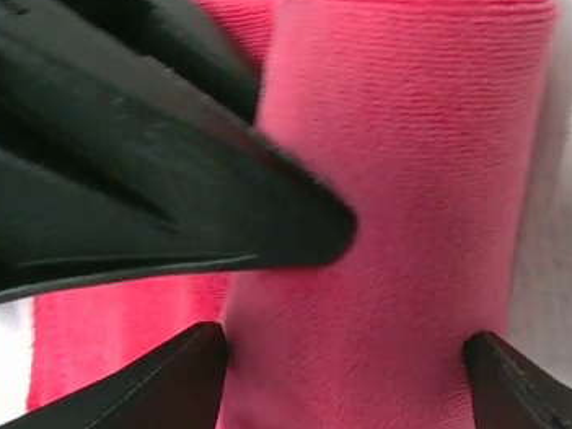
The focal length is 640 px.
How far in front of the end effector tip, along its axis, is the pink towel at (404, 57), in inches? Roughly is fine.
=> approx. 1 inch
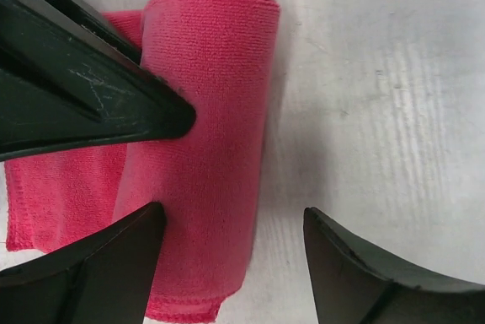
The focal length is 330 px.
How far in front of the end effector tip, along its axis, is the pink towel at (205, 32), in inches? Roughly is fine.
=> approx. 2 inches
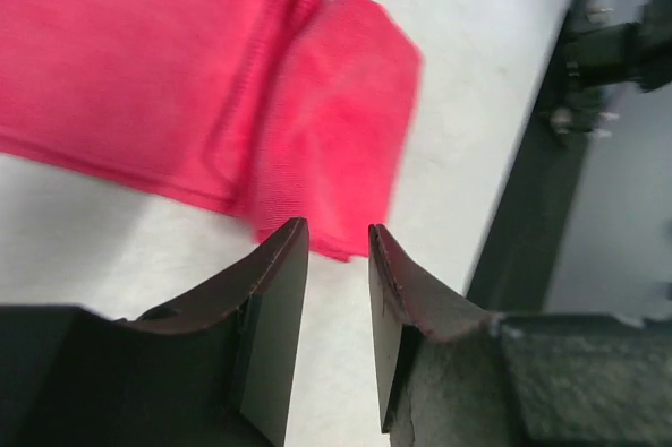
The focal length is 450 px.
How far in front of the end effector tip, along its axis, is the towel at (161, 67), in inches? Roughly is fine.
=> approx. 4 inches
